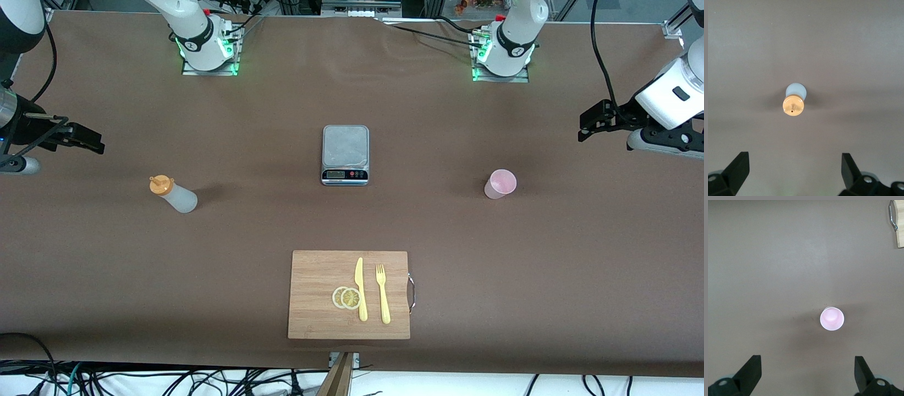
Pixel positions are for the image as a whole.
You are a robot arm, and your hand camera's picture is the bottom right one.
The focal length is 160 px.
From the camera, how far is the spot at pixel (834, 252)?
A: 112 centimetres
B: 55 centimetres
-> B
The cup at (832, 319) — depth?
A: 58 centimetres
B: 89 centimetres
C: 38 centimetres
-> A
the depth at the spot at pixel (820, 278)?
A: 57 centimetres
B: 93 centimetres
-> A
